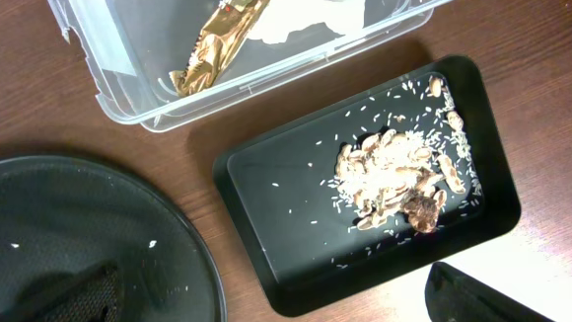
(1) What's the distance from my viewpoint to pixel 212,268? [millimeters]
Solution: 347 millimeters.
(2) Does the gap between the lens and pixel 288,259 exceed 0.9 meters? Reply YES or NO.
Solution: NO.
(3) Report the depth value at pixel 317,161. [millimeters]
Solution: 345 millimeters.
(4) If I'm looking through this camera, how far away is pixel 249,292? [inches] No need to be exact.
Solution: 14 inches.
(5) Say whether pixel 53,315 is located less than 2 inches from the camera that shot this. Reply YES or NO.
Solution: NO.
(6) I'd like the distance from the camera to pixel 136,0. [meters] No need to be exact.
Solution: 0.31 meters.
